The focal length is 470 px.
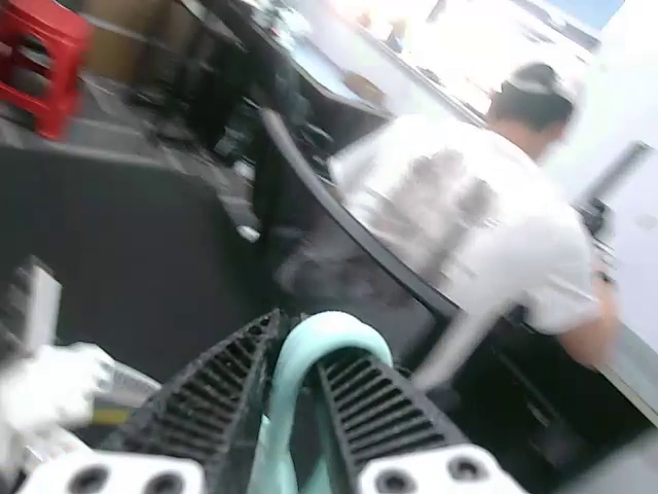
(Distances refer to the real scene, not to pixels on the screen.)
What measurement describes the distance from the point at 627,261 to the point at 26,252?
196.5cm

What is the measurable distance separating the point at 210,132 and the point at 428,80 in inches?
45.24

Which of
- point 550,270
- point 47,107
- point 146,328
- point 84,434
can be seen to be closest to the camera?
point 84,434

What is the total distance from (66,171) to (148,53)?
199.3cm

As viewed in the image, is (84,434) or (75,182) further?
(75,182)

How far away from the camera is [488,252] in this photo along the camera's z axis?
71.6 cm

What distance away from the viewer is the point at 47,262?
0.538 metres

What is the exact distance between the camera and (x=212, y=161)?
227.4cm

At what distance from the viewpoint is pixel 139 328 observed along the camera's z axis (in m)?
0.534

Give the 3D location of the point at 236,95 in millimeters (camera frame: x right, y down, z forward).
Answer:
(-405, -697, 2220)

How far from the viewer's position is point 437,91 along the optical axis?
7.865 feet

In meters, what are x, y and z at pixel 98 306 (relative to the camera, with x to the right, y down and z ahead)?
(-0.253, 0.072, 0.529)

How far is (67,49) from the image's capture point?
1683 mm

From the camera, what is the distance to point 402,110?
8.227 feet

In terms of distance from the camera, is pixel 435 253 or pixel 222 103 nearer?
pixel 435 253

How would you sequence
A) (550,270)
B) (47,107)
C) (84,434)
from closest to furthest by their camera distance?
1. (84,434)
2. (550,270)
3. (47,107)

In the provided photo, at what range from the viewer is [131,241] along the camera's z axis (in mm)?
639

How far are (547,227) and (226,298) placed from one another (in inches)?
19.16

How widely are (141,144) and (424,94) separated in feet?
4.663

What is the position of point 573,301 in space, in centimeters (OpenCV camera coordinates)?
(39.9, 9.4, 74.5)

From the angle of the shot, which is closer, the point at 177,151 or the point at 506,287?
the point at 506,287

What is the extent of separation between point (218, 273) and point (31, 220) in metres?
0.242

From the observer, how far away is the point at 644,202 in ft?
5.789
